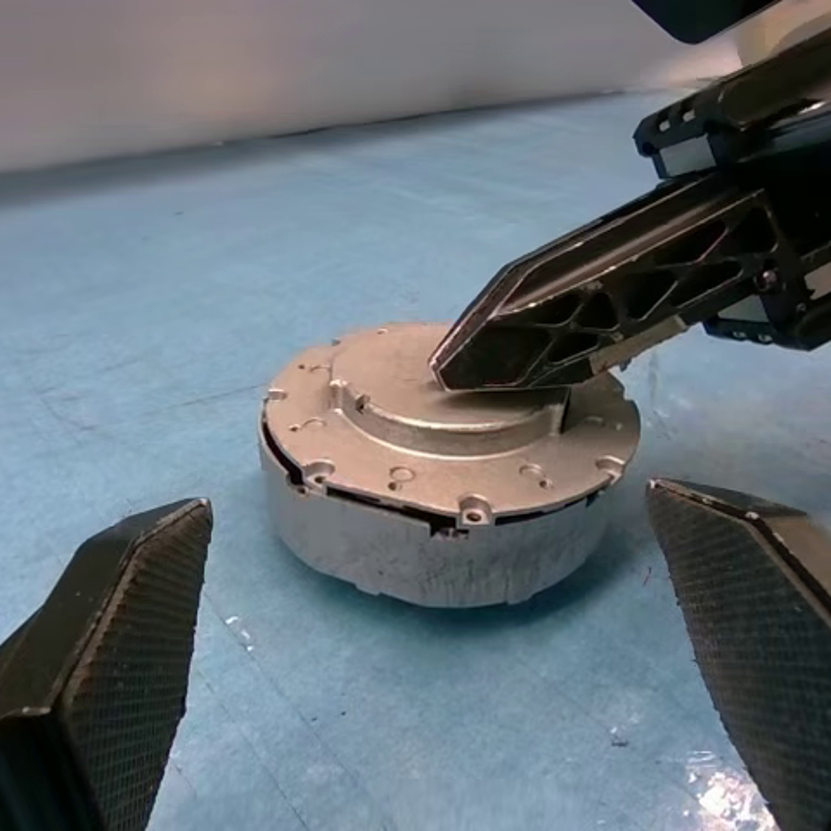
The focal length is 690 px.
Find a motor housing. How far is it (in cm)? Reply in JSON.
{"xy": [416, 551], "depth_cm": 14.9}
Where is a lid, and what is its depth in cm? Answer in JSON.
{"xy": [454, 421], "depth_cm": 15.3}
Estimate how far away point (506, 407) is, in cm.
15.8
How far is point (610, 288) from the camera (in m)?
0.140
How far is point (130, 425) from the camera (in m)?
0.241
